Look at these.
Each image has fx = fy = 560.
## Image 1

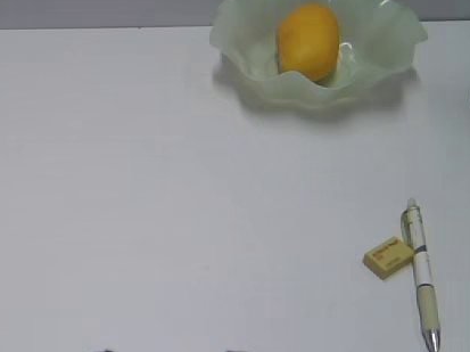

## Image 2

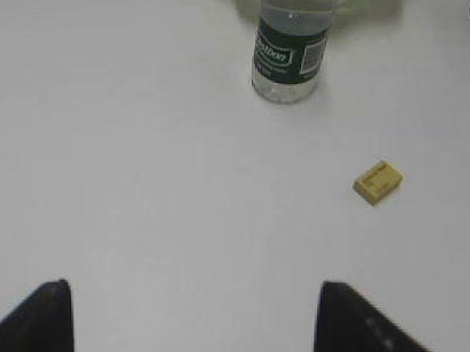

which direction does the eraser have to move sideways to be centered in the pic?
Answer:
left
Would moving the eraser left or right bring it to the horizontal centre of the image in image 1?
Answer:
left
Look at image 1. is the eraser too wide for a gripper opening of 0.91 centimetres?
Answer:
yes
